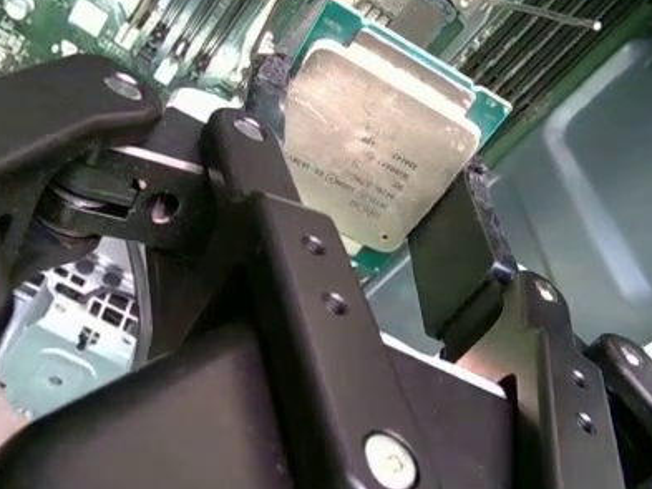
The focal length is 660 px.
Input: If I'm looking through this camera, how far away is the point at (209, 450) (inches)?
Output: 2.6in
Input: From where this photo was taken, how far away is the point at (405, 415) (inches)?
Output: 2.9in
Input: What is the Euclidean distance between the point at (465, 383) and the point at (405, 415) (inches)?
Output: 1.1in
Input: Which object lies further away from the lens, the point at (87, 85) or the point at (389, 198)?
Output: the point at (389, 198)
